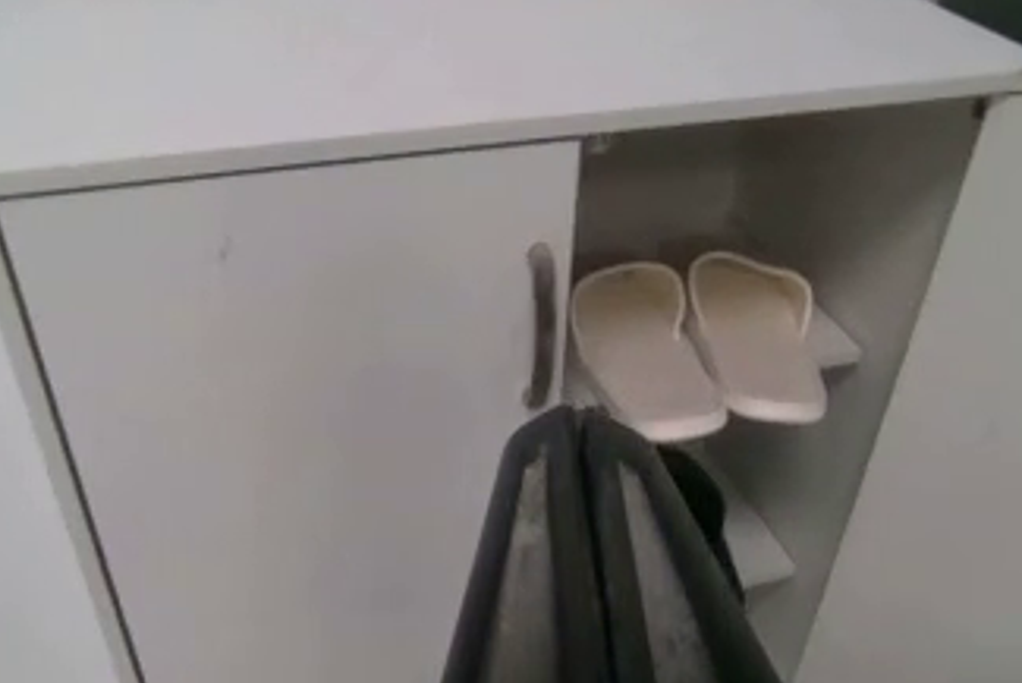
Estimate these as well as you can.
Q1. I need the width of the white slippers seen at (718, 341).
A1. roughly 134 millimetres

Q2. The white cabinet seen at (435, 51) — depth?
A2. roughly 432 millimetres

Q3. Depth reading at the white slippers seen at (718, 341)?
A3. roughly 588 millimetres

